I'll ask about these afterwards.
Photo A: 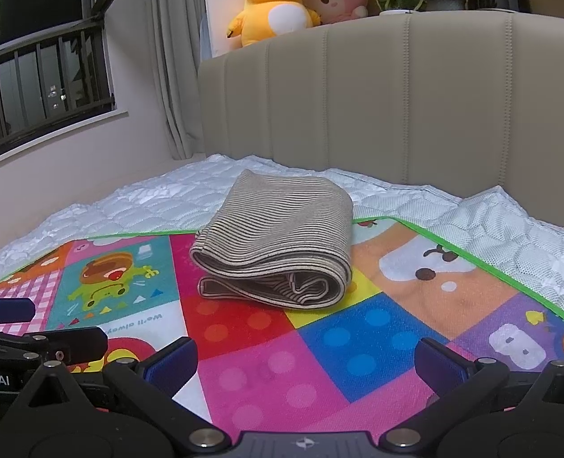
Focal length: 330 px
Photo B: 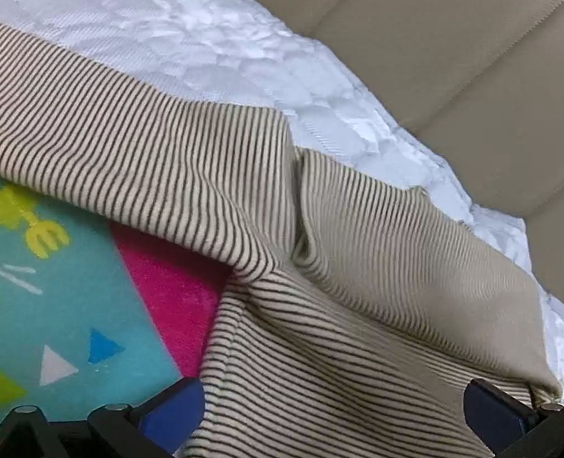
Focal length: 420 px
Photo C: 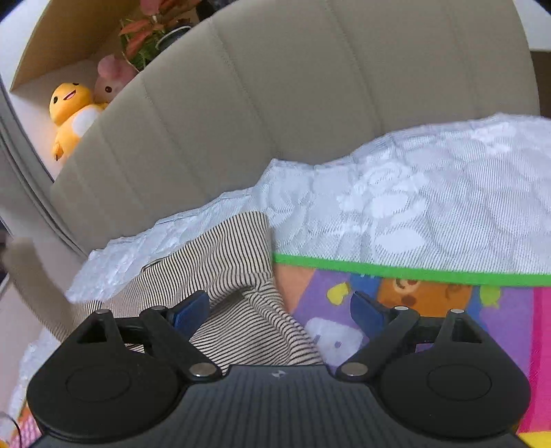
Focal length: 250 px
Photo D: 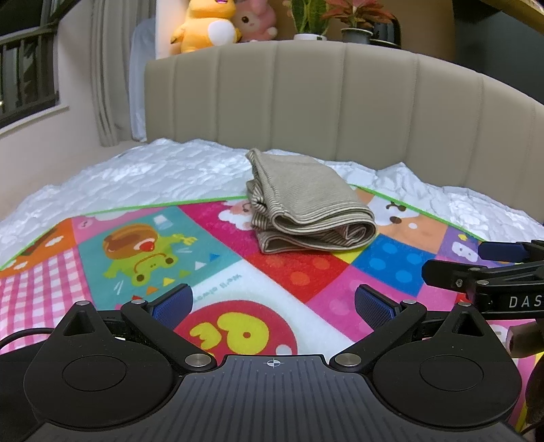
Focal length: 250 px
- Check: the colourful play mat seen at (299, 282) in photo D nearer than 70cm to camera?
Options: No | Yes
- Yes
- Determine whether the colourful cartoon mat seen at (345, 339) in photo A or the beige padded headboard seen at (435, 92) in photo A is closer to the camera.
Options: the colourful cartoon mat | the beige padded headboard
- the colourful cartoon mat
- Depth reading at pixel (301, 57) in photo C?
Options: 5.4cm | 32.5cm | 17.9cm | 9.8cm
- 32.5cm
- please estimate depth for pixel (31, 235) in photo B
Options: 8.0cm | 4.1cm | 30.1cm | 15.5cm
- 15.5cm
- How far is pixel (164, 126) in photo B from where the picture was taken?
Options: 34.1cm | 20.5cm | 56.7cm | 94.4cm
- 20.5cm
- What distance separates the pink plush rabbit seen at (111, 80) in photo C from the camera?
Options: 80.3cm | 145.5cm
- 80.3cm
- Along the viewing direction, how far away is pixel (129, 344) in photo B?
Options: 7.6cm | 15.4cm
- 15.4cm
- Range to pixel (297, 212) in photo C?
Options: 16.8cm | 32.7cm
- 32.7cm
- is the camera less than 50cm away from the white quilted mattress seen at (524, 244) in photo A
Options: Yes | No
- Yes
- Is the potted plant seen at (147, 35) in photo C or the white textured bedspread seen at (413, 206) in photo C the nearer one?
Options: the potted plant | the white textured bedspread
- the white textured bedspread
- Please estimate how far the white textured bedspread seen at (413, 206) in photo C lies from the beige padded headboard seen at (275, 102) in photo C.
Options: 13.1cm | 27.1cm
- 27.1cm
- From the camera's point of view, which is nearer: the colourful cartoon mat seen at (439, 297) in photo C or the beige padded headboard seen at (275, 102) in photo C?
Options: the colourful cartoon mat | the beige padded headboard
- the colourful cartoon mat
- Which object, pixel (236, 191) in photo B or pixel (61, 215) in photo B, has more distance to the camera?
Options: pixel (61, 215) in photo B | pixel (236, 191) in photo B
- pixel (236, 191) in photo B
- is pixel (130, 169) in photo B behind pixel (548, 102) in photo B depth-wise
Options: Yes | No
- No
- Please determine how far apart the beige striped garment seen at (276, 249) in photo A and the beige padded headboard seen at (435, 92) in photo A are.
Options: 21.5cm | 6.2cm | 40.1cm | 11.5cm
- 40.1cm
